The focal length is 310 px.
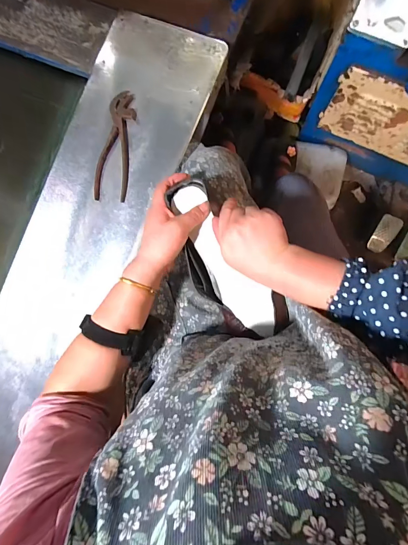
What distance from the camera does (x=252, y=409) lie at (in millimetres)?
255

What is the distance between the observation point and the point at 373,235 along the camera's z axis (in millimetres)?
1173

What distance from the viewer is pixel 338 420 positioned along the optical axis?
22.3 centimetres

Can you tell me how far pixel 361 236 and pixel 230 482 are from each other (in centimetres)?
126.3

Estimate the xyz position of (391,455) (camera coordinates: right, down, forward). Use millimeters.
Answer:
(120, 117, 195)

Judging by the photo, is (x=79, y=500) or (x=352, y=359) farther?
(x=352, y=359)

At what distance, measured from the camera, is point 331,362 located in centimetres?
27.2

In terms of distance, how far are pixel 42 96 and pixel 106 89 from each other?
0.139 meters

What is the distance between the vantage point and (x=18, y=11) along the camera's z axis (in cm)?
60.8

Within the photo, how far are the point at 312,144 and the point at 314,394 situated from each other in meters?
1.078

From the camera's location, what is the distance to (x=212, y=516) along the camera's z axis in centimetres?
16.9

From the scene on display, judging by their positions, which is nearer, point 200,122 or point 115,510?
point 115,510

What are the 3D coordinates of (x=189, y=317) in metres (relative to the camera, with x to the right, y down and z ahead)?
(-0.024, 0.072, 0.496)

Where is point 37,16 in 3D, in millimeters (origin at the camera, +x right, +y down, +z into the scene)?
(-328, -502, 601)

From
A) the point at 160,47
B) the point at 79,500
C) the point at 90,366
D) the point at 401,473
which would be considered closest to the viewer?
the point at 401,473

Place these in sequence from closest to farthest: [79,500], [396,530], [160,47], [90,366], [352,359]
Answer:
[396,530]
[79,500]
[352,359]
[90,366]
[160,47]

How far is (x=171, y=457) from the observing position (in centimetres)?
22.4

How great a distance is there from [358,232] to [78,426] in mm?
1255

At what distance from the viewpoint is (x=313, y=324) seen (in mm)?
333

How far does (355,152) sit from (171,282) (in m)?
0.982

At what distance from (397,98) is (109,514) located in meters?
0.966

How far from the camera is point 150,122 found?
1.827 ft

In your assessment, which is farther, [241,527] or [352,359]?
[352,359]
